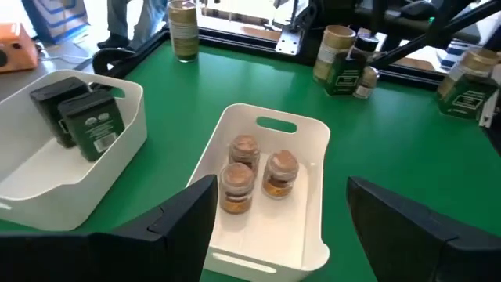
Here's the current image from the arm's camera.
How far ahead along the tool axis is the white tray at column 267, row 247 from the TCP? [cm] Leave out the unit.
13.4

Say whether I should move up or down, in my camera's view, to point at the white tray at column 267, row 247.
down

Tell me whether the jaws would still fall short of the black-lidded spice jar at column 89, row 112 once pushed 14 cm along their axis. Return a boolean.
True

How far off are the gripper fingertips from the dark-lidded round spice jar at column 282, row 165? [cm] Leave out the unit.
19.1

how far left-right is the black-lidded spice jar at column 89, row 112 relative to the hand
[cm] Leave out the unit. Positive means left.
+20.8

